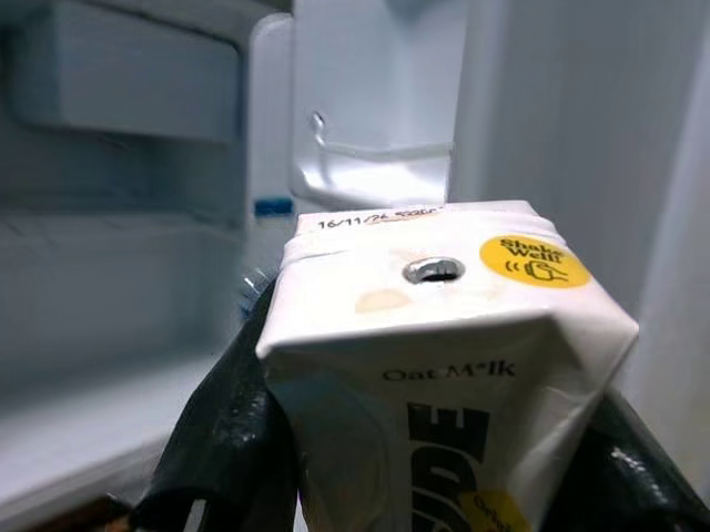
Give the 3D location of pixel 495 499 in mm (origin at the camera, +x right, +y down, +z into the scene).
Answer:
(20, 33, 62)

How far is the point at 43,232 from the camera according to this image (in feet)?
1.559

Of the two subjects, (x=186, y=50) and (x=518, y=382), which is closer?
(x=518, y=382)

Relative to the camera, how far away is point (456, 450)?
6.0cm

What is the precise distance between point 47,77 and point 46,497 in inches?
14.29

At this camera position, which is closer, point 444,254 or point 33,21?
point 444,254

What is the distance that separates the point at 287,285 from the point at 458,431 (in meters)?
0.031

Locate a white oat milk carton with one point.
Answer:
(444, 334)

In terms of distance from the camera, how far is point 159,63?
0.440 m

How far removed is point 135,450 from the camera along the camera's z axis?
40.2 centimetres

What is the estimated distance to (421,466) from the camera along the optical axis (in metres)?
0.063

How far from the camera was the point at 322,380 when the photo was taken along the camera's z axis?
0.188ft

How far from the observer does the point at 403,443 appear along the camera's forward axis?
0.061 meters

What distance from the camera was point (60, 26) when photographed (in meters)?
0.384

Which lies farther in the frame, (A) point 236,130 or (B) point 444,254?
(A) point 236,130

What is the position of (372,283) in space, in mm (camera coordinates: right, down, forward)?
(3, 3, 62)

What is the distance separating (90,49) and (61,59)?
2.6cm
